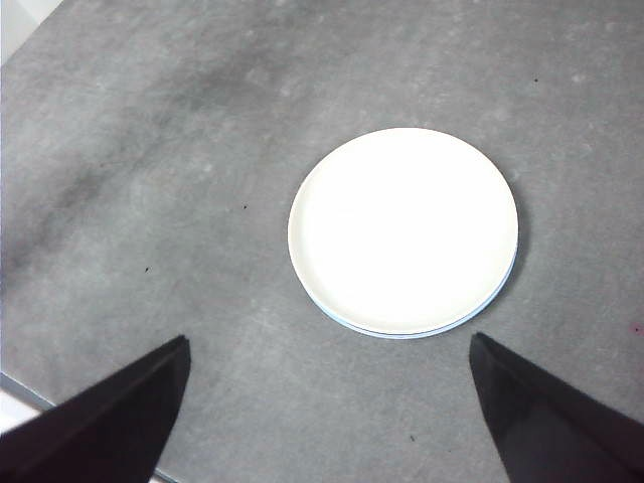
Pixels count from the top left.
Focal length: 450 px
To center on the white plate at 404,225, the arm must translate right.
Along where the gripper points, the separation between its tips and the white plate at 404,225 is 12 inches.
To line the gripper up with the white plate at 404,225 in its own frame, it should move 3 inches to the right and 3 inches down.
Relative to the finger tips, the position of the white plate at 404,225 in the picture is higher.
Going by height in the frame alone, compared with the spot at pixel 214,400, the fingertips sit higher.
